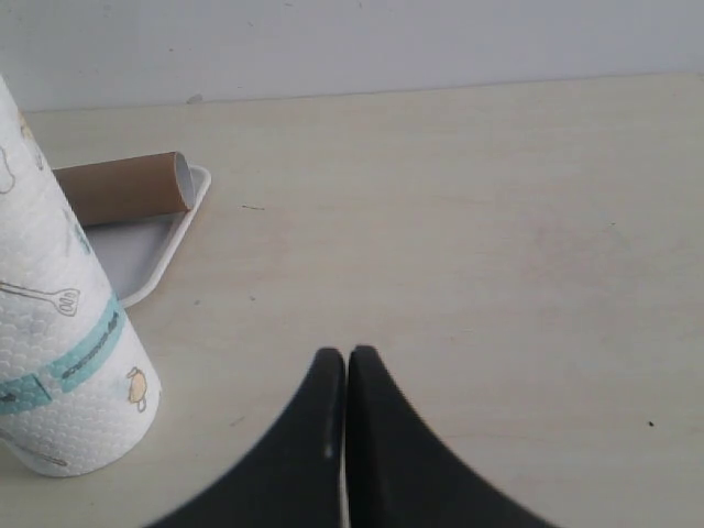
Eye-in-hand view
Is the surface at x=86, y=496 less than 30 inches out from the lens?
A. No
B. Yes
B. Yes
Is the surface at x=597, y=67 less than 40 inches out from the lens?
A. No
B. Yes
B. Yes
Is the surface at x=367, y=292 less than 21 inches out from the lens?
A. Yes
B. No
A. Yes
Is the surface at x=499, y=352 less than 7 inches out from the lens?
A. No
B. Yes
A. No
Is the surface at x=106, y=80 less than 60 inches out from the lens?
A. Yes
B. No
A. Yes
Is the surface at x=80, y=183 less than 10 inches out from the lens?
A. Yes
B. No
B. No
